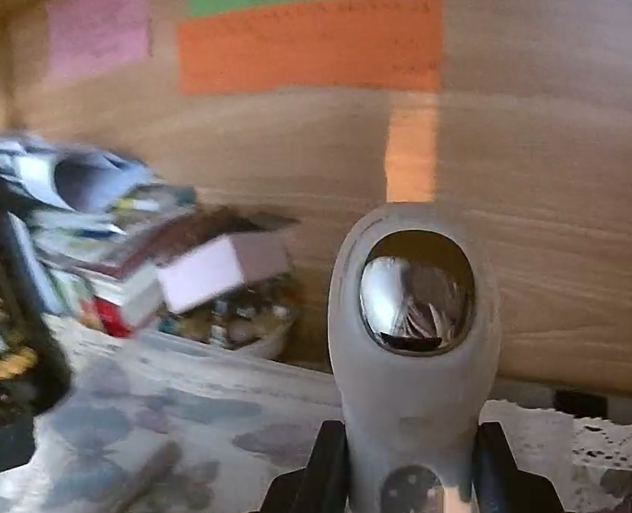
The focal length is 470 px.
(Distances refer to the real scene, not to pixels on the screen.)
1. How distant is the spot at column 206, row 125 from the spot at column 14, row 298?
7.7 inches
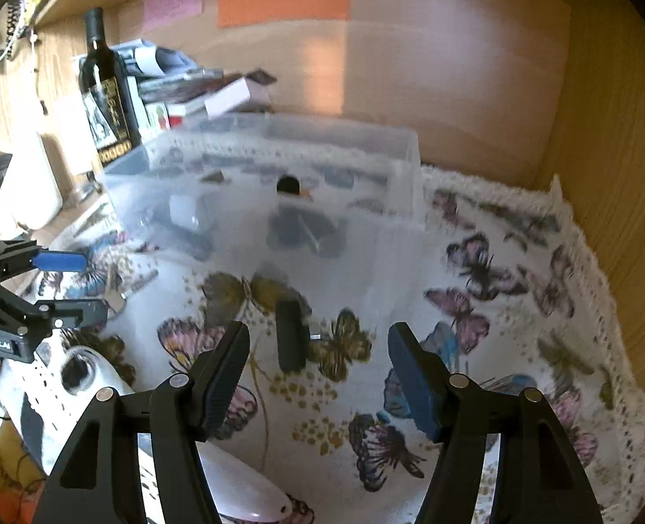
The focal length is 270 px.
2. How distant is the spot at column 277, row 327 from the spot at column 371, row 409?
2.9 inches
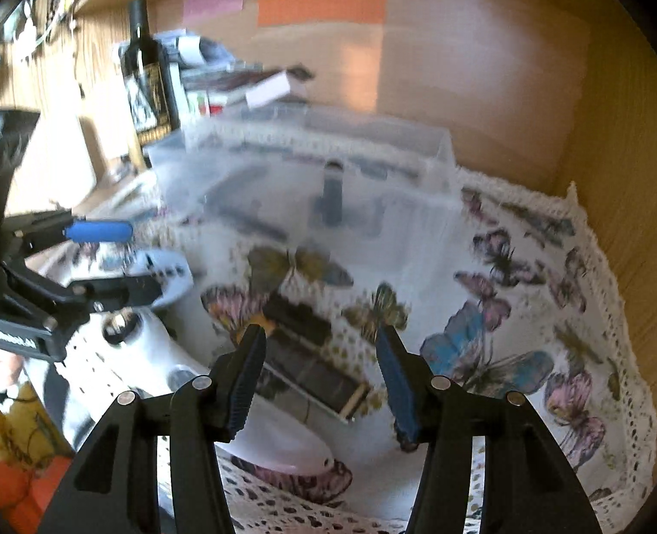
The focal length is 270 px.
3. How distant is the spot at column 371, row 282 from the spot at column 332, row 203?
2.4 inches
